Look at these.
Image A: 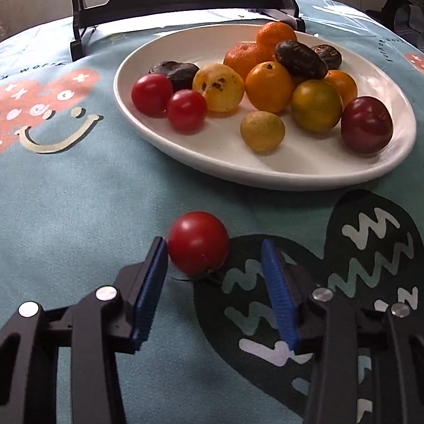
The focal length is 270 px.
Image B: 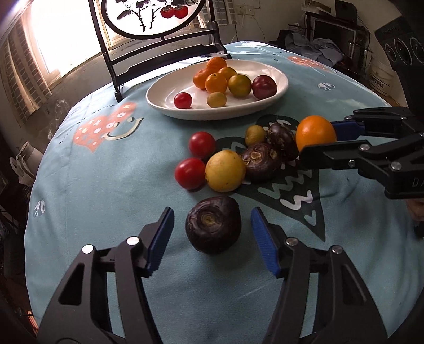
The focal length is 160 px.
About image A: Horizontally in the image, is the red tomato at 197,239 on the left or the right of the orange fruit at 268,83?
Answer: Left
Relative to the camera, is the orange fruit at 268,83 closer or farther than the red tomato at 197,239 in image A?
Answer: Farther
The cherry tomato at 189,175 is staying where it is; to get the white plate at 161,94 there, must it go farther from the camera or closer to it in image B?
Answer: Closer
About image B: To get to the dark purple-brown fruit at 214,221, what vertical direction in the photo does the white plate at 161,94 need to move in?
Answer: Down
